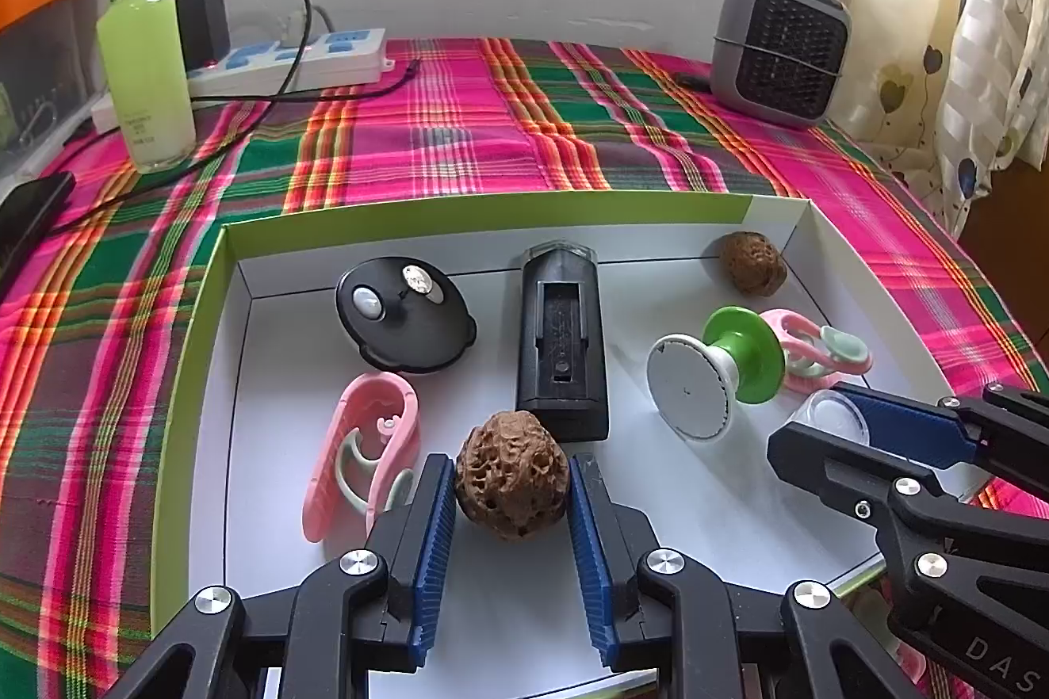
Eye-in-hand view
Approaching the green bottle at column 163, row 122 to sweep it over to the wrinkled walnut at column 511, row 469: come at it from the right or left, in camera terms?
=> Left.
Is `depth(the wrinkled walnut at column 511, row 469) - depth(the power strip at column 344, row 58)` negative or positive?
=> Negative.
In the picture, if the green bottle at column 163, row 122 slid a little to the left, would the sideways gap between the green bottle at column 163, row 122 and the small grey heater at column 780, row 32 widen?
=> Yes.
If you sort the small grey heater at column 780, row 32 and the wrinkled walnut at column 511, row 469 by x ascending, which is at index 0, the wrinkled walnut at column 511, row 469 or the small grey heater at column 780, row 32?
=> The wrinkled walnut.
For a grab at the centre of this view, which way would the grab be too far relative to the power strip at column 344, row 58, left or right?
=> Right.
